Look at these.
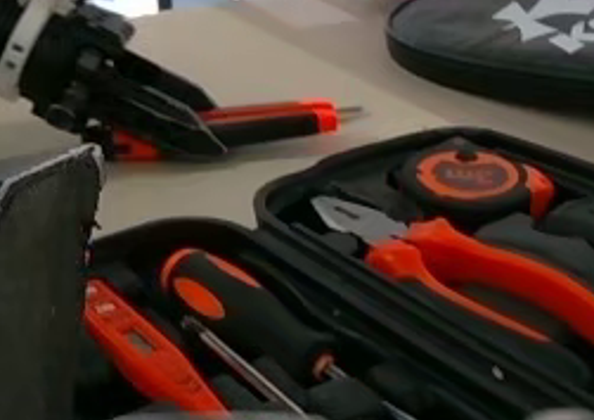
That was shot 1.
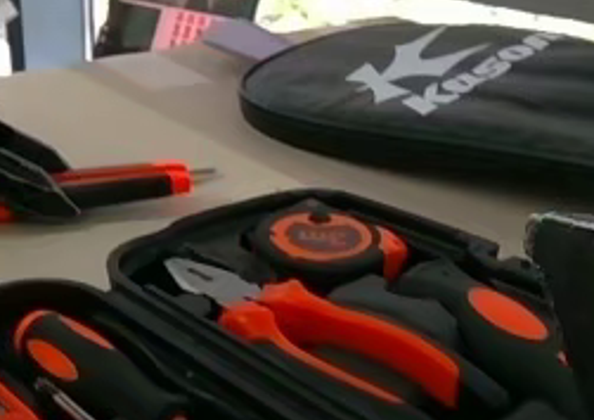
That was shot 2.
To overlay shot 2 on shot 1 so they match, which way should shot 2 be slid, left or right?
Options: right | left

right

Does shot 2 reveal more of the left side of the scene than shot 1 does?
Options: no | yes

no

